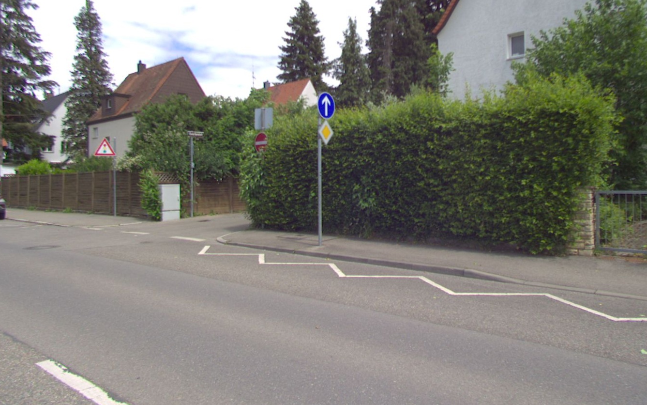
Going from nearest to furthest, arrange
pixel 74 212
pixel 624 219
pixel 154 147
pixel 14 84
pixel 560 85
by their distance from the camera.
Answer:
pixel 624 219 < pixel 560 85 < pixel 154 147 < pixel 74 212 < pixel 14 84

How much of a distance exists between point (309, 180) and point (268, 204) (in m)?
1.69

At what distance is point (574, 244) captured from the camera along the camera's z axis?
863cm

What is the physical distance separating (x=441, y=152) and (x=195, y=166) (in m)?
12.8

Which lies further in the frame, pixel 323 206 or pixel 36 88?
pixel 36 88

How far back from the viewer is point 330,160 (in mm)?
12286

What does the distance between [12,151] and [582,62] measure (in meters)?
64.6

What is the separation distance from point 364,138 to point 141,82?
123 feet

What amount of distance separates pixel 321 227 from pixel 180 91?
1244 inches

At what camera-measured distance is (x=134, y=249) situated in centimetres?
1239

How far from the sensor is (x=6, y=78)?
160ft

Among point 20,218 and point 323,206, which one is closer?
point 323,206

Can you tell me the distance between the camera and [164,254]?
11382 mm

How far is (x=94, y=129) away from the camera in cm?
4303

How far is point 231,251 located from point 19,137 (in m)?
48.1

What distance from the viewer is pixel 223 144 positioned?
21.5m

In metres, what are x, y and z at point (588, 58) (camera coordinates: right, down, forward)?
(6.67, -3.51, 11.62)

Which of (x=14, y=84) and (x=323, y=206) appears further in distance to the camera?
(x=14, y=84)

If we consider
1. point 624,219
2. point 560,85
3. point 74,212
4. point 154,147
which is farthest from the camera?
point 74,212

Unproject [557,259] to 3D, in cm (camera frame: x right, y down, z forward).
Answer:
(432, 103, 880)

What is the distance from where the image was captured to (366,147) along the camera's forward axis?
11.4 meters

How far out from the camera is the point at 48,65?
50.2 meters

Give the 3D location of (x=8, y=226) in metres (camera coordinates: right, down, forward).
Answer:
(-13.60, 0.96, 21.73)
